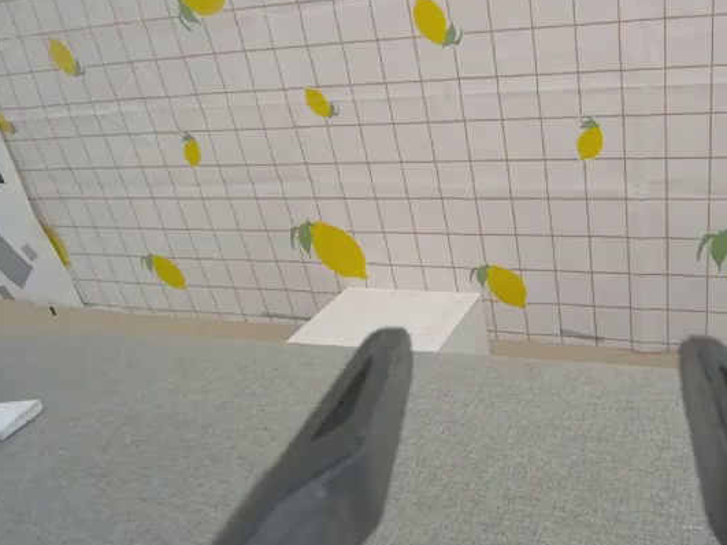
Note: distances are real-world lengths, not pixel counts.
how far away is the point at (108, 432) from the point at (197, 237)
Somewhere around 78.4 cm.

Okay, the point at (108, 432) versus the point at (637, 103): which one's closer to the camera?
the point at (108, 432)

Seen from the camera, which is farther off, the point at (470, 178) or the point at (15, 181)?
The farther one is the point at (15, 181).

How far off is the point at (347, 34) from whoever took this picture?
Somewhere near 85.5 cm.

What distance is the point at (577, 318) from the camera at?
Maybe 86.7 cm.

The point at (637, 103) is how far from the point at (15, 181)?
Best guess: 104.1 cm.

